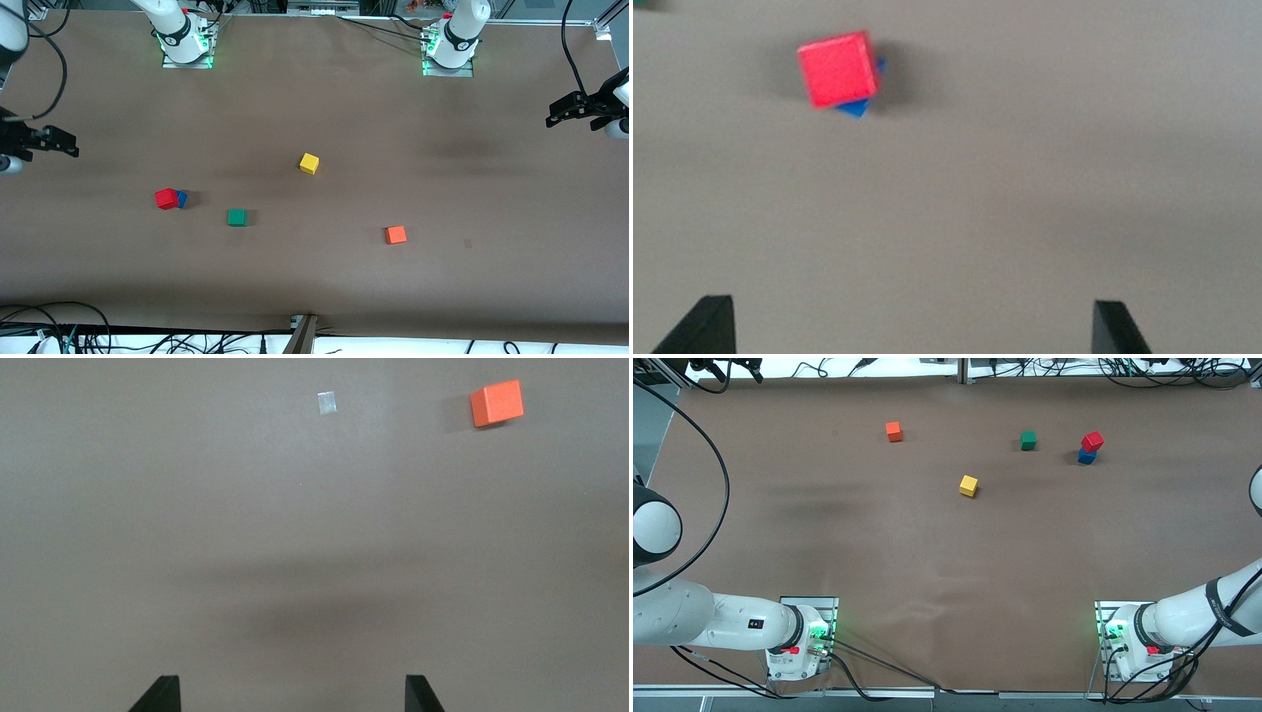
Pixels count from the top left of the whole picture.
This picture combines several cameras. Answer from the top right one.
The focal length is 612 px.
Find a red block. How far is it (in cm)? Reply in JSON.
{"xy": [837, 71], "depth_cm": 47.8}
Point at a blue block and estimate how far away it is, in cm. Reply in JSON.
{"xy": [856, 106], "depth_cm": 51.9}
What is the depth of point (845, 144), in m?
0.58
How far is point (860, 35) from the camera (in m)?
0.47
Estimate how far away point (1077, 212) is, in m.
0.59
